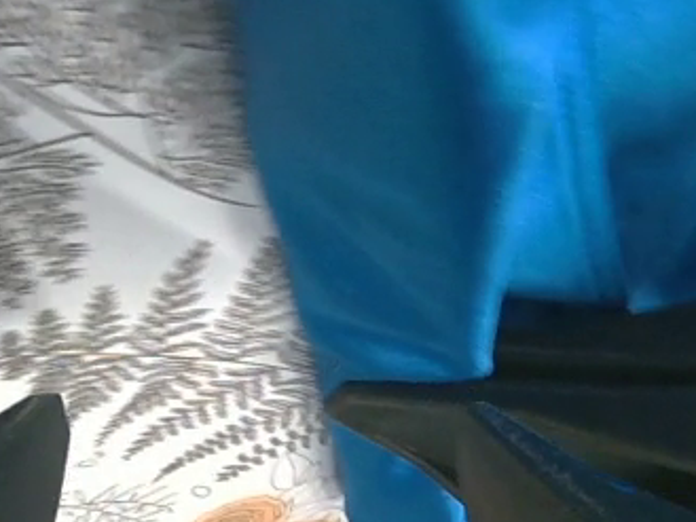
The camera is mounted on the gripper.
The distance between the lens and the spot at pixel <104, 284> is 6 in.
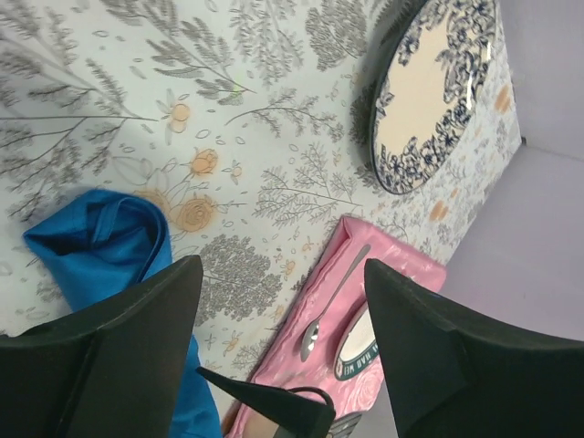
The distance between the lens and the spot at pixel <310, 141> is 12 in.
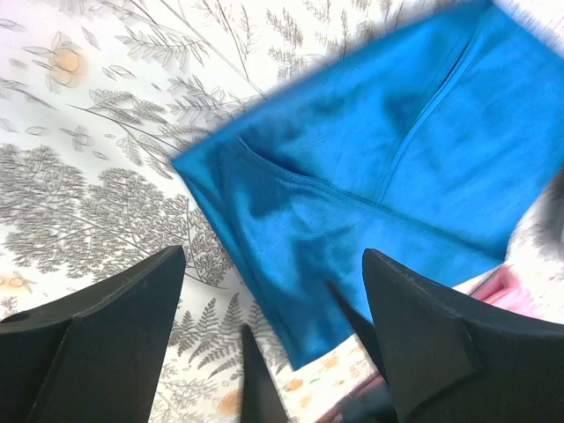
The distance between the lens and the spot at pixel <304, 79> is 8 in.
